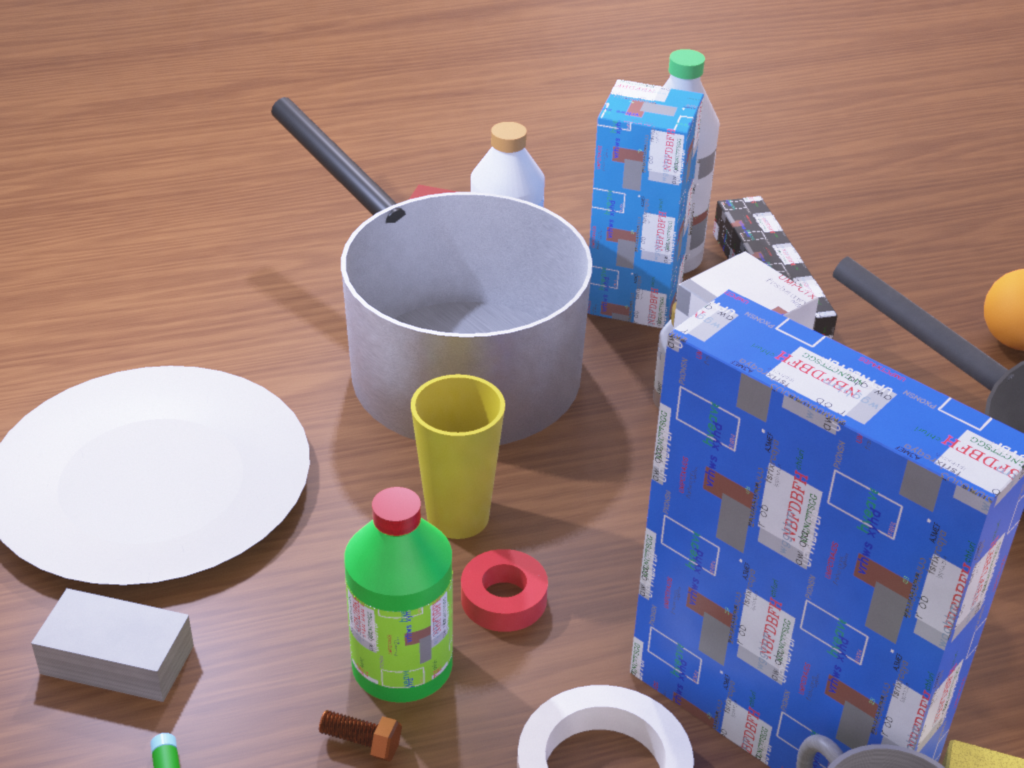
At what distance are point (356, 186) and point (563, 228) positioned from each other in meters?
0.181

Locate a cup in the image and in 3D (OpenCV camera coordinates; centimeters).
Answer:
[458, 456], at (-3.8, 5.1, 104.9)

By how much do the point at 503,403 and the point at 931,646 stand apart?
367mm

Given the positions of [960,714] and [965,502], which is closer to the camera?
[965,502]

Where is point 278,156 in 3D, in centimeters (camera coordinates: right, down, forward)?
(-23.9, -23.3, 152.6)

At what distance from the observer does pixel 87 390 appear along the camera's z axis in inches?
47.69

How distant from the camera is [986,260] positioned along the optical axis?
1.411m

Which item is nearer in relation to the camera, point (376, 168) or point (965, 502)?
point (965, 502)

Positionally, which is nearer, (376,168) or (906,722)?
(906,722)

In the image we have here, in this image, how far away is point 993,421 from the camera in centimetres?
77.9

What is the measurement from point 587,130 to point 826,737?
2.804 ft

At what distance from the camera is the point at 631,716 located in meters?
0.965

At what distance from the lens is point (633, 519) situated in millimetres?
1133

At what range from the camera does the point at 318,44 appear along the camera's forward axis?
1718mm

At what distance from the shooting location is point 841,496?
2.627ft

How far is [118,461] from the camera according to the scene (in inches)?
45.82

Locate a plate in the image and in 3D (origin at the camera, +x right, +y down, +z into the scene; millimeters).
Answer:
(149, 474), at (-280, 70, 1153)

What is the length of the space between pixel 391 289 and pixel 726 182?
15.93 inches

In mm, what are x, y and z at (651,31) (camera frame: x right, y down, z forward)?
(165, -416, 1762)
